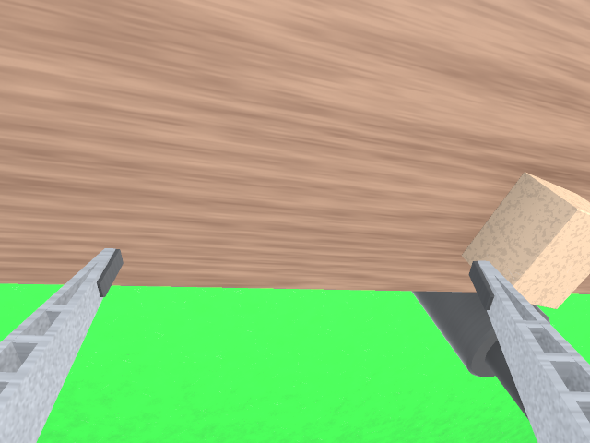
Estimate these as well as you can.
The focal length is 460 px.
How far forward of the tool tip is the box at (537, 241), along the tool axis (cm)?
15.0 centimetres
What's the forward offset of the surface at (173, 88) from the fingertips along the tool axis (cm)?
11.7 centimetres
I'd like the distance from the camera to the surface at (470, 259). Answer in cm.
35.5 centimetres
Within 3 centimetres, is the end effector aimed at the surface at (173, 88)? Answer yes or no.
no
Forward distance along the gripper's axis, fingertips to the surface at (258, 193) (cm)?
13.2 centimetres
